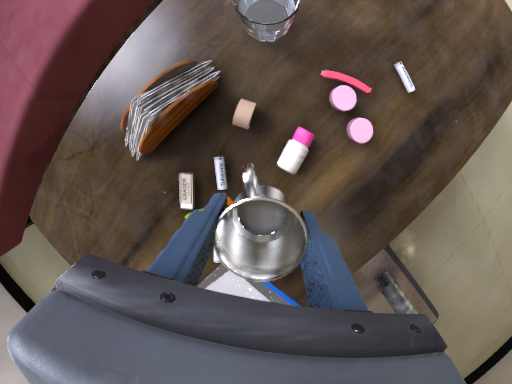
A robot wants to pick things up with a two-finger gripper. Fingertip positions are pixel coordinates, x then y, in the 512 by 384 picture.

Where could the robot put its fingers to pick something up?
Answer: [[175, 189], [201, 190]]

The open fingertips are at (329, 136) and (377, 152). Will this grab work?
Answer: No

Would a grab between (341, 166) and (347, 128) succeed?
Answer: No

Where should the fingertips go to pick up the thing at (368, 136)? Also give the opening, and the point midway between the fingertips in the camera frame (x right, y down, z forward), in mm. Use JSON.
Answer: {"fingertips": [[356, 149], [359, 111]], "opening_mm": 57, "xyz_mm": [151, -91, 349]}

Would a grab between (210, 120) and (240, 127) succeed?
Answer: No

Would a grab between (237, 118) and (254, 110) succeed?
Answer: No

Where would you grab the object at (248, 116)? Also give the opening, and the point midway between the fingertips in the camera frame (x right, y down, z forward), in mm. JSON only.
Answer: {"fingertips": [[230, 109], [260, 119]], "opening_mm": 44, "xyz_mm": [-15, -109, 346]}

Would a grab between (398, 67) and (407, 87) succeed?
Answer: No

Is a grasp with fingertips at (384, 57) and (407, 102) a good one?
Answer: No

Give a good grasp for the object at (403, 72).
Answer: [[394, 81], [410, 73]]

